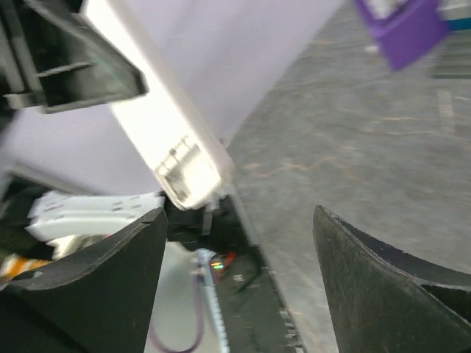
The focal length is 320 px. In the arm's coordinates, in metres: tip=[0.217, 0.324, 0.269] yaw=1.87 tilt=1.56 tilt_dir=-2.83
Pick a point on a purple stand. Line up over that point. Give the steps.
Purple stand: at (407, 33)
Going straight down, the gripper lands at: (437, 318)
Gap right in the picture ≈ 0.100 m (measured parallel to the ground, though from here the point appears left of the landing spot)
Gap up in the picture ≈ 0.325 m
Picture right, in the arm's axes = (cos(yaw), sin(yaw)) = (cos(1.87), sin(1.87)) = (-0.295, 0.956)
Picture up, in the arm's axes = (-sin(yaw), cos(yaw)) = (-0.956, -0.295)
Move = gap right × picture right + gap up × picture up = 0.100 × (-0.295, 0.956) + 0.325 × (-0.956, -0.295) = (-0.340, 0.000) m
Target = tip + move = (0.217, 0.324) + (-0.340, 0.000) = (-0.123, 0.324) m
Distance to move = √((-0.340)² + 0.000²) = 0.340 m
Lined up before moving (within 0.02 m)? 0.340 ≥ 0.02, so no
